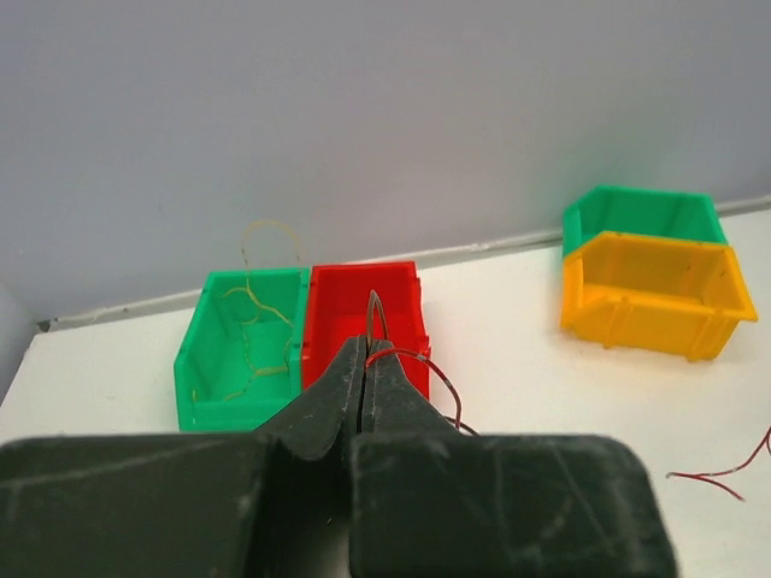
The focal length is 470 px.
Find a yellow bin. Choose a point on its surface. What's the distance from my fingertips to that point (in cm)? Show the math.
Where the fingertips would meet: at (370, 347), depth ≈ 14.9 cm
Yellow bin: at (665, 288), depth ≈ 58.7 cm
Forward = object depth - fingertip depth = 58.7 - 14.9 = 43.8 cm
Right of the fingertips ≈ 35.3 cm
Down from the fingertips ≈ -2.6 cm
Straight-line distance = √(forward² + right² + down²) = √(43.8² + 35.3² + (-2.6)²) = 56.3 cm
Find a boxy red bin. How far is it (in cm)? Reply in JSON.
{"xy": [339, 295], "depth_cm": 55.8}
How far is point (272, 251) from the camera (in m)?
0.65
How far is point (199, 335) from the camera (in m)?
0.48
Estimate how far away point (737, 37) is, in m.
0.58
